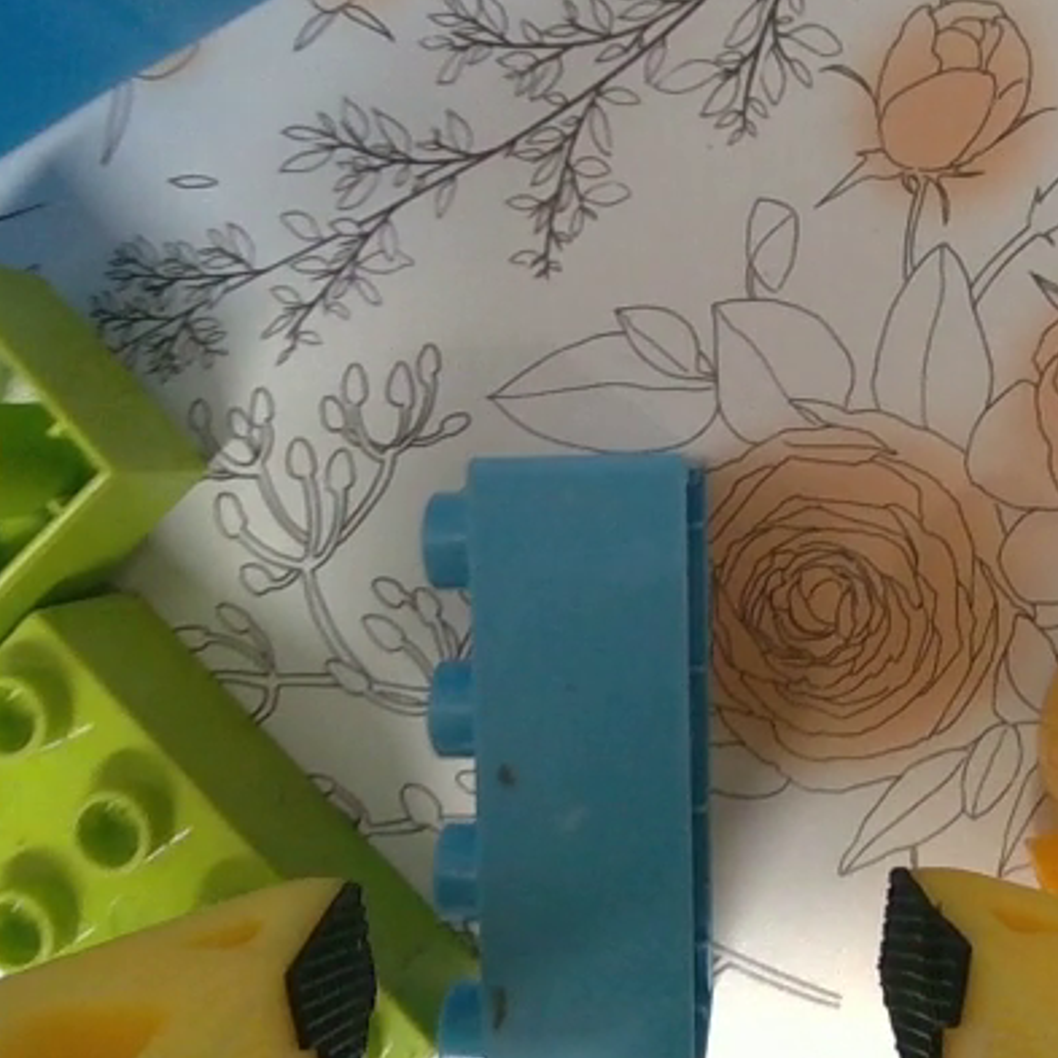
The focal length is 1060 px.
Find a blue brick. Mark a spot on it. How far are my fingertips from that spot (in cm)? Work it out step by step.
Where the fingertips would meet: pixel (626, 922), depth ≈ 9.3 cm
Blue brick: pixel (580, 555), depth ≈ 9.0 cm
Forward = object depth − fingertip depth = 9.0 − 9.3 = -0.3 cm
Right of the fingertips ≈ -0.4 cm
Down from the fingertips ≈ -3.3 cm
Distance = √(forward² + right² + down²) = √((-0.3)² + (-0.4)² + (-3.3)²) = 3.3 cm
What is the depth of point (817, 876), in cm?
12.0
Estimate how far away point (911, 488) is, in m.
0.116
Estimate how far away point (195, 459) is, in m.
0.124
